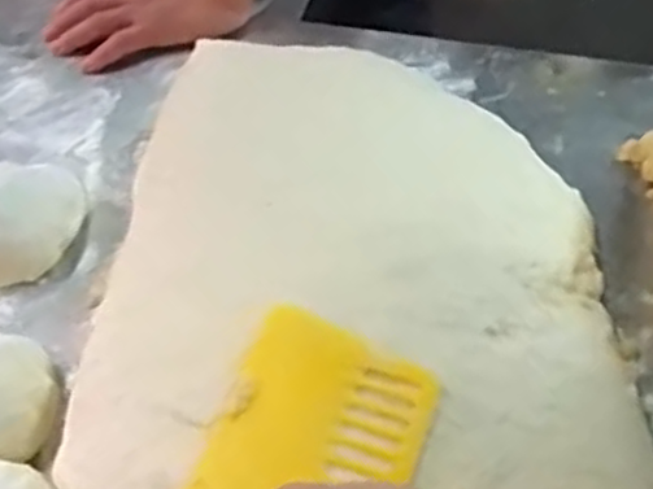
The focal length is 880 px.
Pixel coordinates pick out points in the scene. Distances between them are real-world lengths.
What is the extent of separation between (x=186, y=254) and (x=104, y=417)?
11.9cm

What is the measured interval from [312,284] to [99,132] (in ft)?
0.948

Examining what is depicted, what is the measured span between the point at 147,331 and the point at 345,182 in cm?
16.2

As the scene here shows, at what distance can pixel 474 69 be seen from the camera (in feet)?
2.443

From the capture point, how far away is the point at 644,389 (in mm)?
573

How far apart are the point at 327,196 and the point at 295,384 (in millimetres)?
135

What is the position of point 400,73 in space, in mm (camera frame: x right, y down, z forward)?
(61, -141, 714)

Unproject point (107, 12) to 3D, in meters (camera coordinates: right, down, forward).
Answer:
(-0.192, -0.206, 0.791)

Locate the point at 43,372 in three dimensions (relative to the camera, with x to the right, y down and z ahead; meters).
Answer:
(-0.182, 0.082, 0.598)

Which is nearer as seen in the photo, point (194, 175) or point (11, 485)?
point (11, 485)

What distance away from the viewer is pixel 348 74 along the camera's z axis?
68.6 centimetres

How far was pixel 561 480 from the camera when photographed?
19.69 inches

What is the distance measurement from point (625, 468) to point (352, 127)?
0.295 m

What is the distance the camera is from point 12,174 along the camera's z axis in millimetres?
681

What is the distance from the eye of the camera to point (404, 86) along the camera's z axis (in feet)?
2.294

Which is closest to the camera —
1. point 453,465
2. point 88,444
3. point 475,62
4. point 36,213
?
point 453,465

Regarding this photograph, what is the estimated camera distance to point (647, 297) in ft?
2.004

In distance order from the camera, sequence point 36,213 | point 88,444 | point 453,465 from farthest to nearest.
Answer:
point 36,213 → point 88,444 → point 453,465

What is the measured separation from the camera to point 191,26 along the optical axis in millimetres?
792

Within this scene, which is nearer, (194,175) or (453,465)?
(453,465)

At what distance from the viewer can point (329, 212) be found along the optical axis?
58.6 centimetres

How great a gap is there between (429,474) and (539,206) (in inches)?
8.54

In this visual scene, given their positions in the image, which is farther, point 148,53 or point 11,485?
point 148,53
